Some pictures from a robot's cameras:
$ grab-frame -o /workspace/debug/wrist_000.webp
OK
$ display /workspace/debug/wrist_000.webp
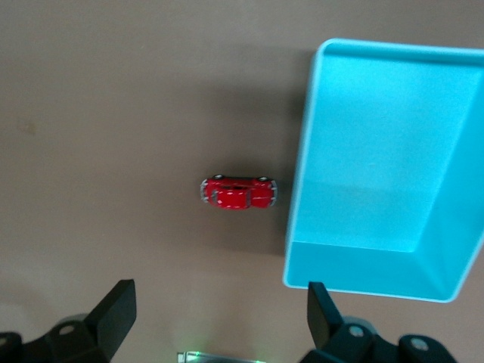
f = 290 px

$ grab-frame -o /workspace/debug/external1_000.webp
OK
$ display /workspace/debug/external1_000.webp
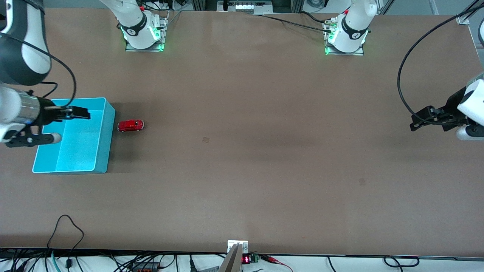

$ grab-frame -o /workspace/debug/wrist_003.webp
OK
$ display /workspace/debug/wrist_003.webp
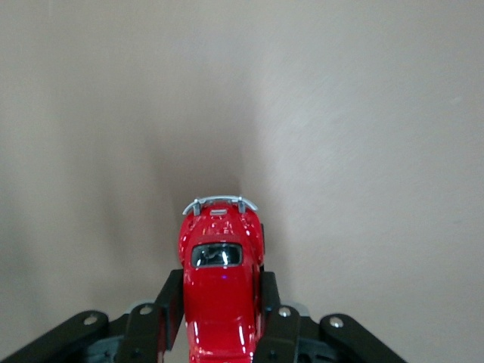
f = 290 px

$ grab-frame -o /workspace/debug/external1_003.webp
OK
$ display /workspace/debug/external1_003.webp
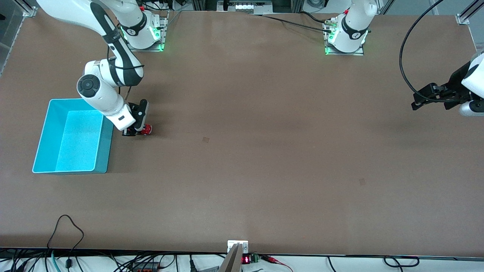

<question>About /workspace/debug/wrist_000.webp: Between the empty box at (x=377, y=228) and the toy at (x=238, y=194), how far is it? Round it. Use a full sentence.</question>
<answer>Between the toy at (x=238, y=194) and the empty box at (x=377, y=228), the distance is 23 cm.</answer>
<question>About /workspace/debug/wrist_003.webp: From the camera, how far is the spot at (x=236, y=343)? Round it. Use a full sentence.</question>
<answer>Along the camera's viewing axis, the spot at (x=236, y=343) is 14 cm out.</answer>
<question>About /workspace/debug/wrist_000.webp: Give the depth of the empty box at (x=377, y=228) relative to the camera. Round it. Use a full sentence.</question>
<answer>The empty box at (x=377, y=228) is at a depth of 47 cm.</answer>
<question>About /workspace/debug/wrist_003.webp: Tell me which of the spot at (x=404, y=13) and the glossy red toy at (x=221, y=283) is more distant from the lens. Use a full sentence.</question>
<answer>From the camera's viewpoint, the farther of the spot at (x=404, y=13) and the glossy red toy at (x=221, y=283) is the spot at (x=404, y=13).</answer>
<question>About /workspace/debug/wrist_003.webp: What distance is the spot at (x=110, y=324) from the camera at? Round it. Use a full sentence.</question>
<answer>The depth of the spot at (x=110, y=324) is 12 cm.</answer>
